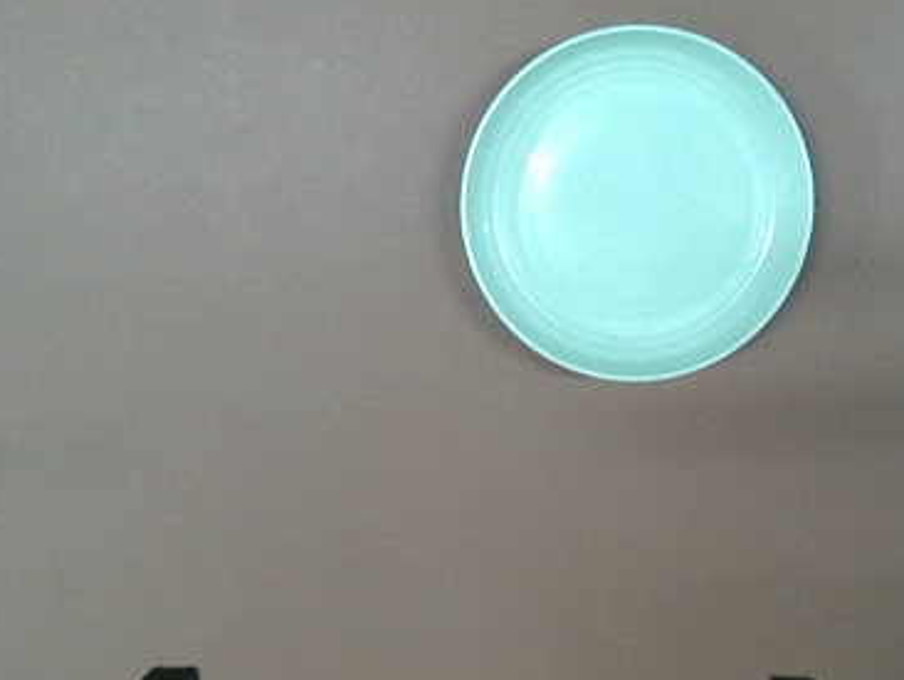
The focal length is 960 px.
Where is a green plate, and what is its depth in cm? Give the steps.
Location: (640, 176)
Endpoints: (638, 25), (638, 379)
Size in pixels = 379 - 25 = 354 px
Physical size: about 19.8 cm
Depth = focal length * physical size / size in pixels = 960 * 19.8 / 354 = 53.7 cm
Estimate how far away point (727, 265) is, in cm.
56.7
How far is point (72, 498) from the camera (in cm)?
60.3
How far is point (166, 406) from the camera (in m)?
0.59
